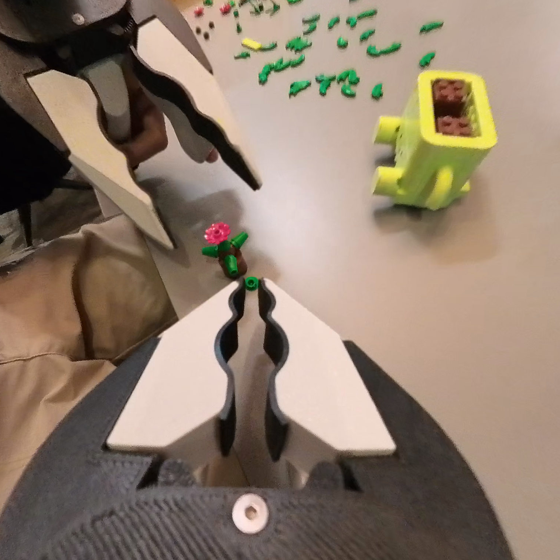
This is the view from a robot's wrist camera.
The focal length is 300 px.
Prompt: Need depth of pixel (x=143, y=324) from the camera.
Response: 32.4 cm

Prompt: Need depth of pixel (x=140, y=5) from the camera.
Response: 16.7 cm

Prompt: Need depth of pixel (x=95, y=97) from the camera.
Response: 15.0 cm

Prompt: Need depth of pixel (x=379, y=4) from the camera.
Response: 35.3 cm

